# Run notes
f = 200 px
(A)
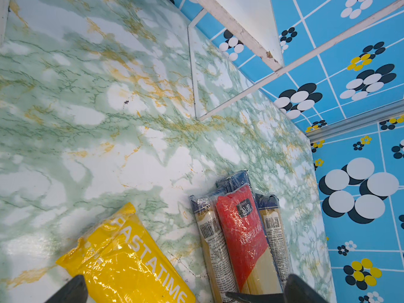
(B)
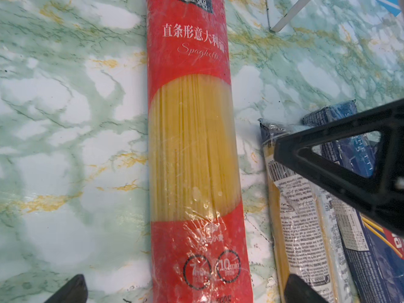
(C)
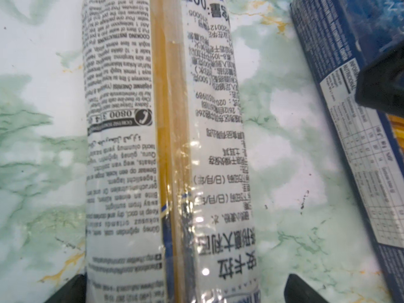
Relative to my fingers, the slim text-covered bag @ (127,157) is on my left.
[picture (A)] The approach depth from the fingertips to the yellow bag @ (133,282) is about 8cm.
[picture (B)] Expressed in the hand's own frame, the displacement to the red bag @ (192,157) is 1cm to the right, 2cm up and 8cm forward.
